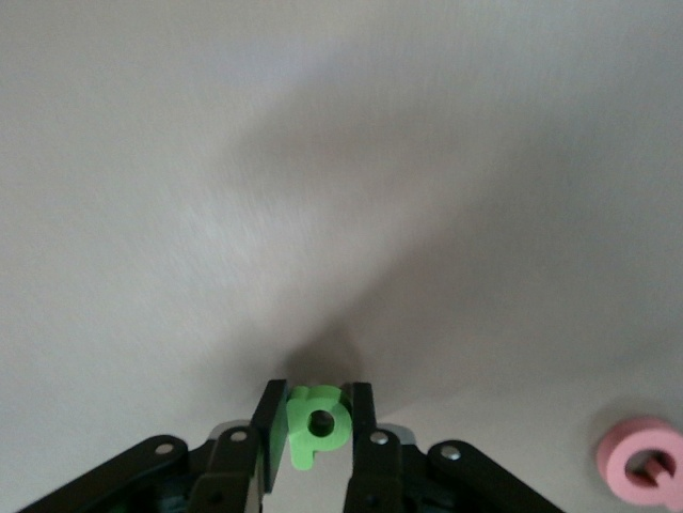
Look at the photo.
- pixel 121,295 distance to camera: 15.7cm
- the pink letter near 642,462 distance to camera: 16.0cm
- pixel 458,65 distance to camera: 13.6cm
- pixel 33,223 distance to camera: 15.3cm
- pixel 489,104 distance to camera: 13.8cm
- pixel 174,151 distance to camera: 14.5cm
